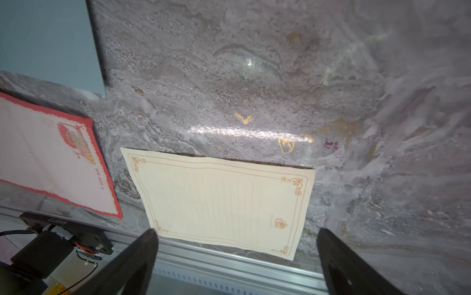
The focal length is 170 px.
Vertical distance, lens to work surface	128 mm
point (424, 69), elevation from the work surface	0 mm
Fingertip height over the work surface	75 mm
